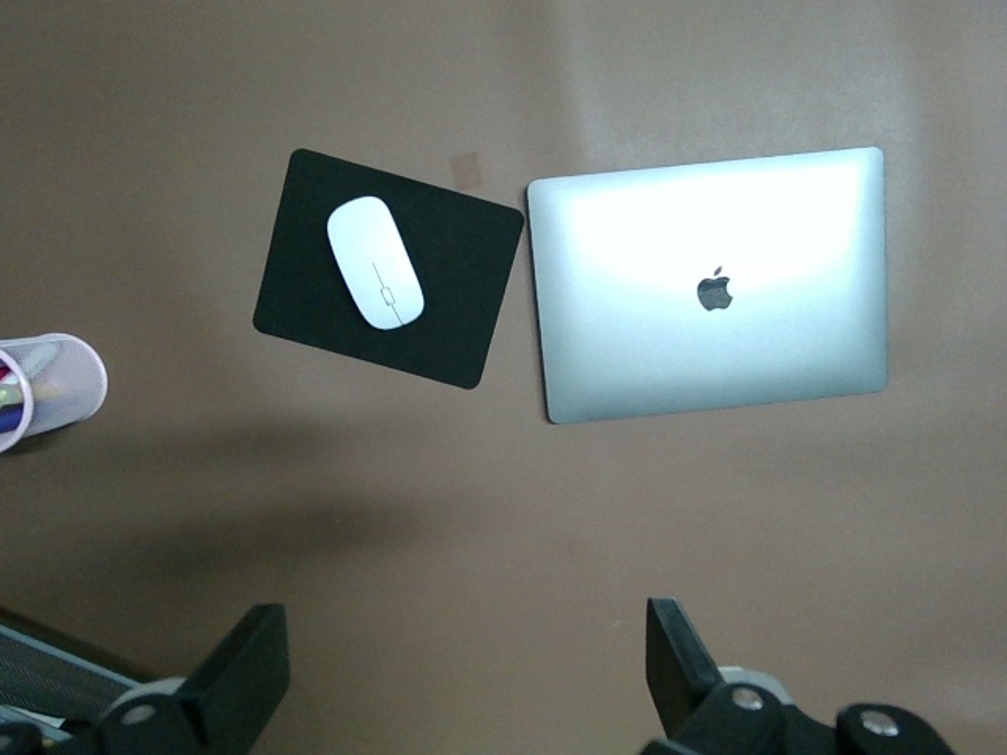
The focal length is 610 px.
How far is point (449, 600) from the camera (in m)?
0.575
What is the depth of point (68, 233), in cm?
52.7
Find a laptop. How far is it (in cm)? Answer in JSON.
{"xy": [715, 283], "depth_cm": 52.5}
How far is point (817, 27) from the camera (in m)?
0.502
